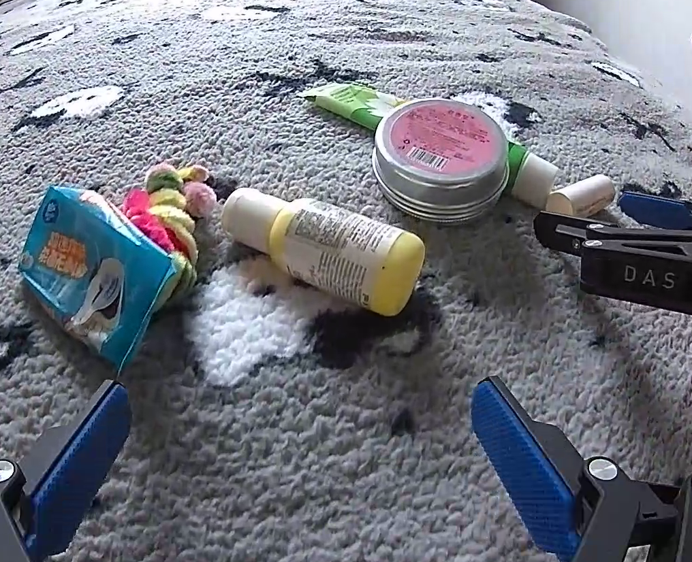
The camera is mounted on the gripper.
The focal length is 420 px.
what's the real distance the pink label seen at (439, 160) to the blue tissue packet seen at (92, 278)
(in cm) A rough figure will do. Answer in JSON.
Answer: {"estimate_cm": 15}
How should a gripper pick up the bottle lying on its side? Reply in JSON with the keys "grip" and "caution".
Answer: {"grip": "close the jaws across the middle of the body", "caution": "squeeze gently and keep it from rolling"}
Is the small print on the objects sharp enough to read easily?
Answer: No, the image is too soft for the small print to be read easily.
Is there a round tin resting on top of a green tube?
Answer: Yes, a round metal tin is resting on a green tube.
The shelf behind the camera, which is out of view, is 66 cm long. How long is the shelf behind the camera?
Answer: The shelf behind the camera is 66 cm long.
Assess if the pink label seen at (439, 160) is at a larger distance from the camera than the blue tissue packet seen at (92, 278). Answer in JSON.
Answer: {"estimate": true}
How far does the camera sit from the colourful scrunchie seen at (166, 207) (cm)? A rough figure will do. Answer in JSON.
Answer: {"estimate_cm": 16}
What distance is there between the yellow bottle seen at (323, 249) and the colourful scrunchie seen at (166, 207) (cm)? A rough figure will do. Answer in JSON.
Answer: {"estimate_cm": 7}
